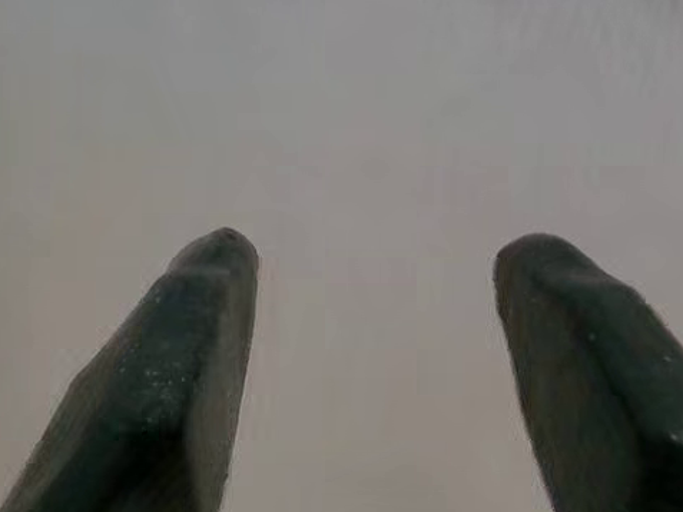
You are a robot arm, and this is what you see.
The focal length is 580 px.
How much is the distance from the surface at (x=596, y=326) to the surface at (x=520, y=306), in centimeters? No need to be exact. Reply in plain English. Going straight from the surface at (x=596, y=326) to the surface at (x=520, y=306) covers 2cm.
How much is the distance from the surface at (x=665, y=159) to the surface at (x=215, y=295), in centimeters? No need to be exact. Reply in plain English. Going straight from the surface at (x=665, y=159) to the surface at (x=215, y=295) covers 15cm.
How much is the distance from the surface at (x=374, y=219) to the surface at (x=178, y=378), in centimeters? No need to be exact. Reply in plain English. Going straight from the surface at (x=374, y=219) to the surface at (x=178, y=378) covers 16cm.
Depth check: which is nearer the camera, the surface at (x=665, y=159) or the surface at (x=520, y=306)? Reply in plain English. Looking at the surface at (x=665, y=159) and the surface at (x=520, y=306), the camera sits closer to the surface at (x=520, y=306).
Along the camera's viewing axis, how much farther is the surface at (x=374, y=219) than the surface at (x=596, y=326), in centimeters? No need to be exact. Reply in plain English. The difference in camera distance, the surface at (x=374, y=219) minus the surface at (x=596, y=326), is 14cm.
